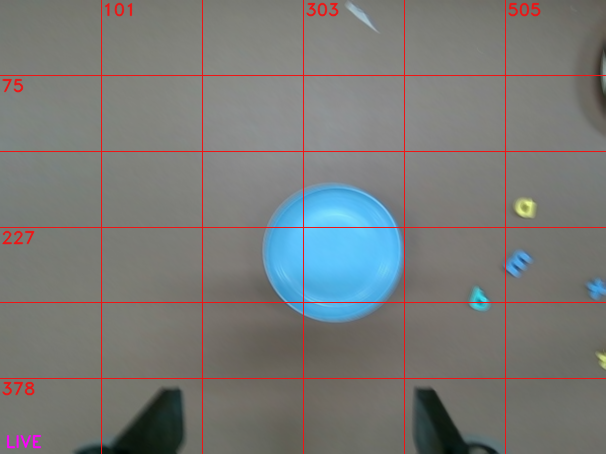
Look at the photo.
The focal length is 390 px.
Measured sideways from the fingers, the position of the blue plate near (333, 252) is 0.022m right.
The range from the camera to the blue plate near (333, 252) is 0.582m.
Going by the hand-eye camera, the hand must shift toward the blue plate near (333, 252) up.
